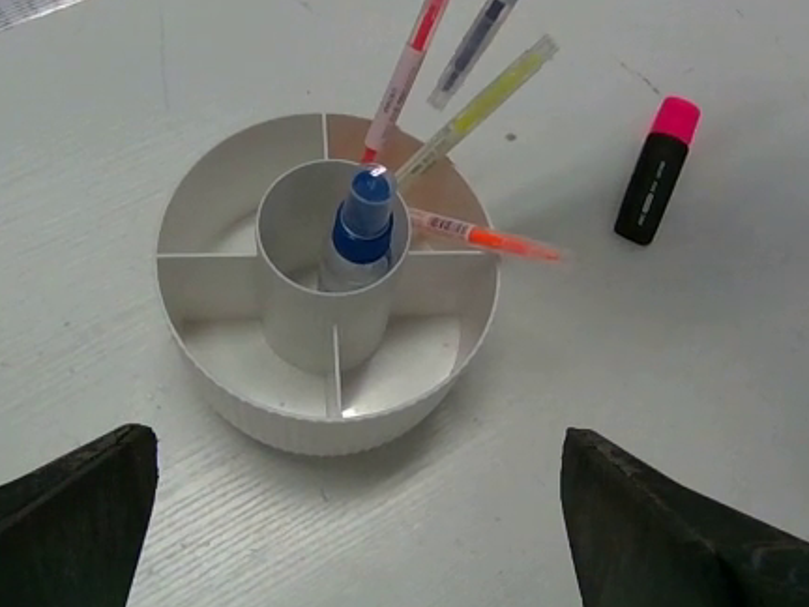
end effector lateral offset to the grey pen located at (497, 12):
Right by 4.8 centimeters
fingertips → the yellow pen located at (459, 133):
21.1 centimeters
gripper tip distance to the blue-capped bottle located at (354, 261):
14.3 centimeters
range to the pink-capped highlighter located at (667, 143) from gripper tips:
38.7 centimeters
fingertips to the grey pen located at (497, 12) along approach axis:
19.8 centimeters
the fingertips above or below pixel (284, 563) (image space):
Above
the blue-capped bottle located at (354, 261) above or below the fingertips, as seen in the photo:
Above
